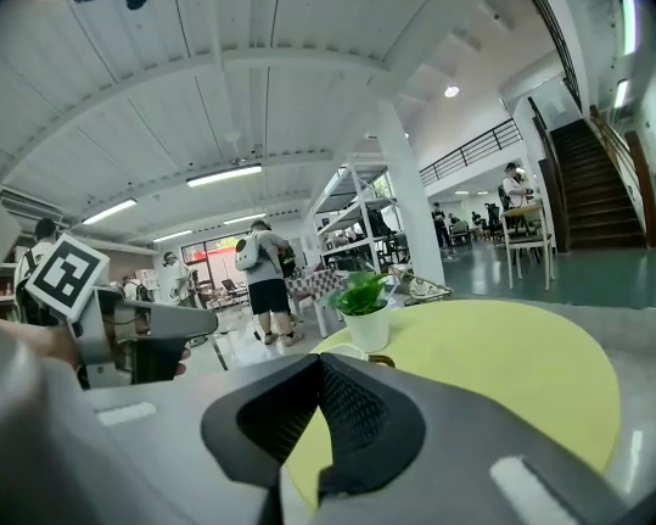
> How far does the camera sit from the surface at (x=302, y=274)? Use metres.
2.25m.
> Quick one: depth of the surface at (x=297, y=334)? Use metres.
2.12m.
> What's the camera's distance to the surface at (x=407, y=109)? Use metres.
4.88m.
